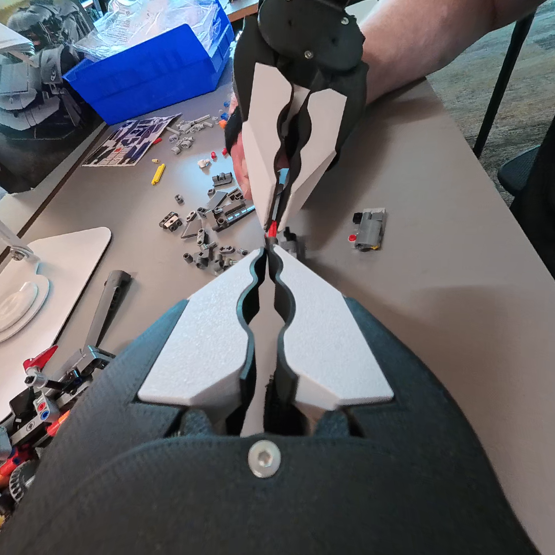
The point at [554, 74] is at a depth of 55.8 inches.
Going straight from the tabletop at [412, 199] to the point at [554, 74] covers 79.6 inches.
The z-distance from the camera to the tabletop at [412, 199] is 8.8 inches.
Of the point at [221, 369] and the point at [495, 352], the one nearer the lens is the point at [221, 369].
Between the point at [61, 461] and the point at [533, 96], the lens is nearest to the point at [61, 461].
